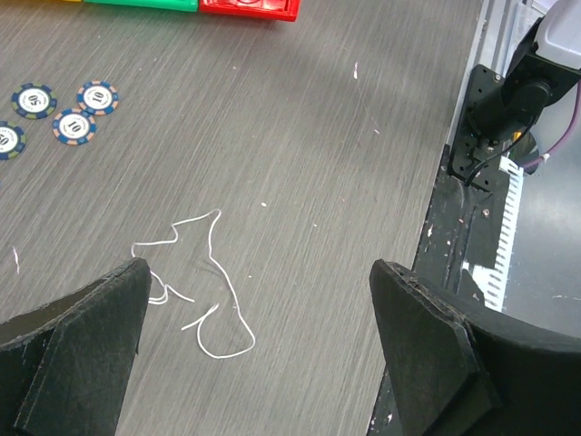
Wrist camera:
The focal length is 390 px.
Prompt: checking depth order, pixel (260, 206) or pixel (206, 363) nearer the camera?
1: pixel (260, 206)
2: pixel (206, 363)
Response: 2

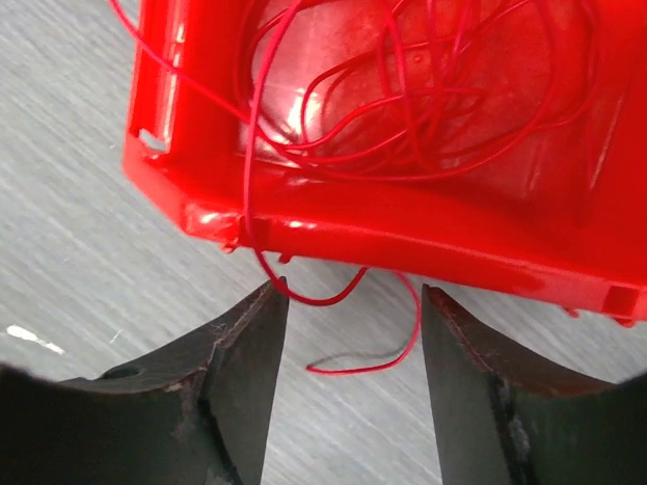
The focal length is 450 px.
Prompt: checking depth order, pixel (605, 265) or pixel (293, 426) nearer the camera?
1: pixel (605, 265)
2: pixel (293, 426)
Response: 1

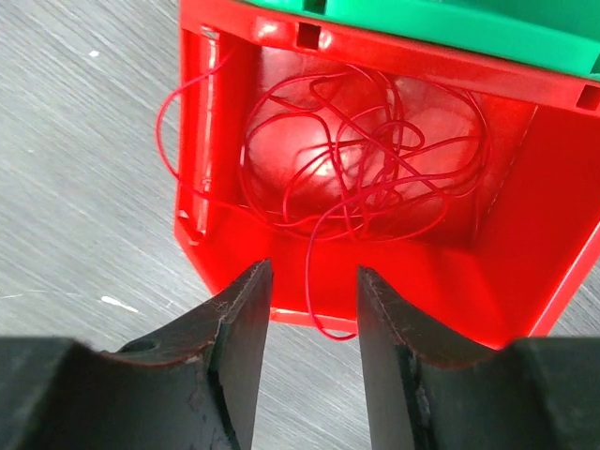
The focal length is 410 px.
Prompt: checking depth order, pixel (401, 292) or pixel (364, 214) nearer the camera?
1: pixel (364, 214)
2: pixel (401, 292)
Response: 2

